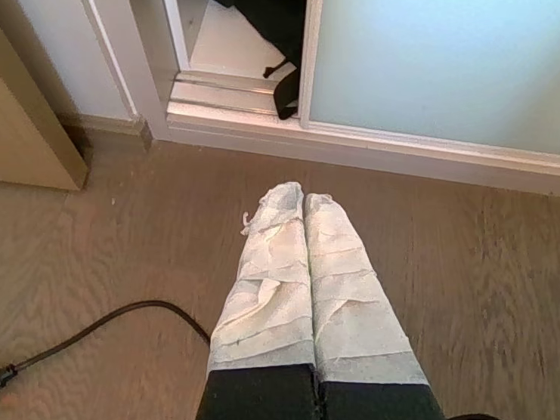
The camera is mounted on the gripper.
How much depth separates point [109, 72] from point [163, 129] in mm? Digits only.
150

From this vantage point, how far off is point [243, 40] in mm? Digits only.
869

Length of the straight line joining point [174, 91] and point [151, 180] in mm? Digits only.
156

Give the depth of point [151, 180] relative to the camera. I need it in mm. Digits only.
827

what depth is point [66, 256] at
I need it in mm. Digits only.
762

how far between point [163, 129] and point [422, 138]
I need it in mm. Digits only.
427

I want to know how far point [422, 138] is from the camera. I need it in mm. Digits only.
790

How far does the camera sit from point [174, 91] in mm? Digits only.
821

